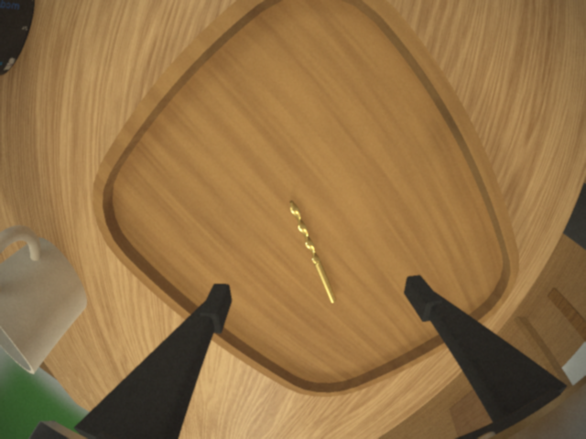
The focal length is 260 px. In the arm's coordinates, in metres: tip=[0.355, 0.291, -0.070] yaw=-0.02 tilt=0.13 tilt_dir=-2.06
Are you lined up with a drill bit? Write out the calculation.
Drill bit: at (315, 257)
Where the gripper would land: (318, 252)
Error right in the image ≈ -0.001 m
Error up in the image ≈ -0.001 m
Image right, in the arm's axes = (cos(yaw), sin(yaw)) = (cos(-0.02), sin(-0.02)) = (1.000, -0.020)
Image up, in the arm's axes = (-sin(yaw), cos(yaw)) = (0.020, 1.000)
Move = error right · image right + error up · image up = -0.001 · (1.000, -0.020) + (-0.001) · (0.020, 1.000) = (-0.001, -0.001) m
New position = tip + move = (0.355, 0.291) + (-0.001, -0.001) = (0.354, 0.290) m
Length of the move = √((-0.001)² + (-0.001)²) = 0.001 m
Lined up (within 0.02 m)? 0.001 < 0.02, so yes
